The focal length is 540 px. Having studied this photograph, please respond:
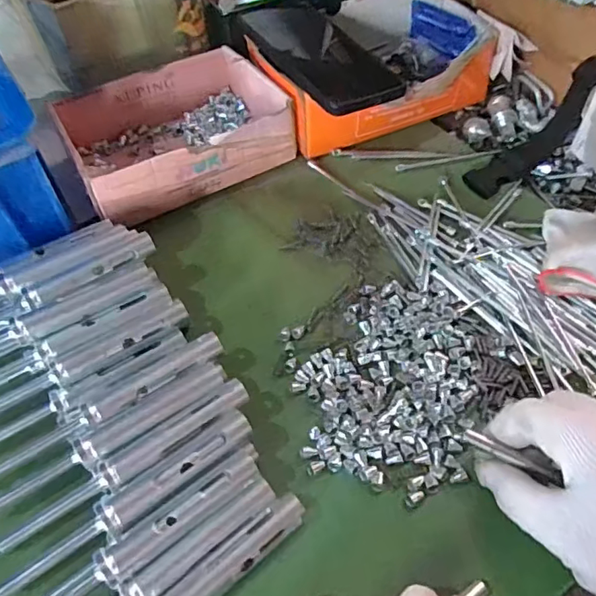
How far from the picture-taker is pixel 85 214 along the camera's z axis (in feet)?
1.438

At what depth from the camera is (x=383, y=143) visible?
0.479 m

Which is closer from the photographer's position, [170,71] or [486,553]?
[486,553]

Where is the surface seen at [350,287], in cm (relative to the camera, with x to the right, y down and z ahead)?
(3.8, -0.7, 38.2)

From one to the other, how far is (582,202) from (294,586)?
1.145ft

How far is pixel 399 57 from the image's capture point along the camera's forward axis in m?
0.504

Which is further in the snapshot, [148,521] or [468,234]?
[468,234]

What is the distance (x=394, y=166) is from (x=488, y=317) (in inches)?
6.55

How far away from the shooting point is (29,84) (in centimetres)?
57.0

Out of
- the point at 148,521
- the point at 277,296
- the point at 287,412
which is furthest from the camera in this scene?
the point at 277,296

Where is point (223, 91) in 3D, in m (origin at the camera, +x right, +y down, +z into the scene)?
(-0.072, -0.201, 0.523)

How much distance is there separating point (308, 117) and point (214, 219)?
11.3cm

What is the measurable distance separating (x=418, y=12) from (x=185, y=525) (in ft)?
1.712

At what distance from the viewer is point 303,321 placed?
0.367 m

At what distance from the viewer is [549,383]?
1.065 ft

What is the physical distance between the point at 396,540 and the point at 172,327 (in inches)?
7.24

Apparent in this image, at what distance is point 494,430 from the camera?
284 millimetres

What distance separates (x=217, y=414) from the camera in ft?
0.991

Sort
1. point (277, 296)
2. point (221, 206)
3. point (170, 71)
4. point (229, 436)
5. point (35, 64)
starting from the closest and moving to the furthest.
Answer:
1. point (229, 436)
2. point (277, 296)
3. point (221, 206)
4. point (170, 71)
5. point (35, 64)

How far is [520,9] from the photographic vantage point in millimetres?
458

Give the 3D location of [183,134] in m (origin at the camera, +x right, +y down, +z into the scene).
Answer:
(-0.107, -0.153, 0.502)

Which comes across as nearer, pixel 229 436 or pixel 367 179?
pixel 229 436

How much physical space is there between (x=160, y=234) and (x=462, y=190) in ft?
0.799
